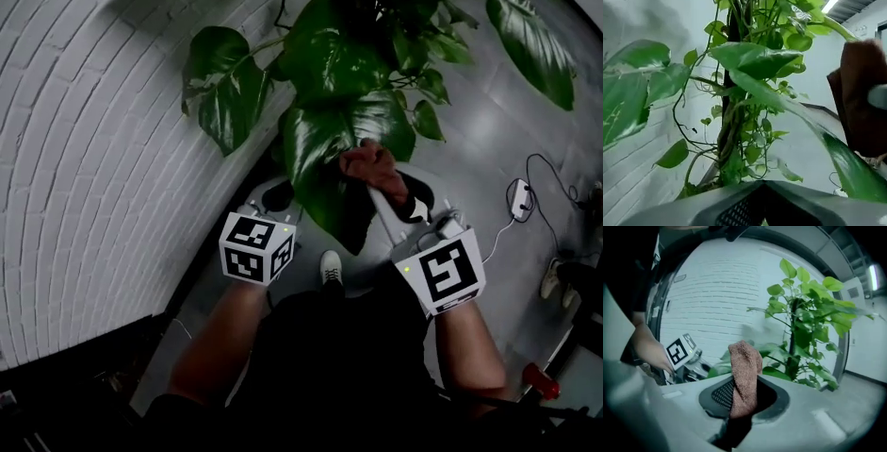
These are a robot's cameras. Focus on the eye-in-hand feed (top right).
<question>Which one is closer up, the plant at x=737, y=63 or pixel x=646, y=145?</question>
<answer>the plant at x=737, y=63</answer>
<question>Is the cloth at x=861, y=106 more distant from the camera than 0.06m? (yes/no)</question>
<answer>yes</answer>
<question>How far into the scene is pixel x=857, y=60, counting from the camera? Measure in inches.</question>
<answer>4in</answer>
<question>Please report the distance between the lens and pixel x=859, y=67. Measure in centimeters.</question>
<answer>10cm</answer>
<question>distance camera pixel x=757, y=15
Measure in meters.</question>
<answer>0.43m</answer>
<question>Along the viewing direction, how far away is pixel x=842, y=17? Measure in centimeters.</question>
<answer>291cm</answer>
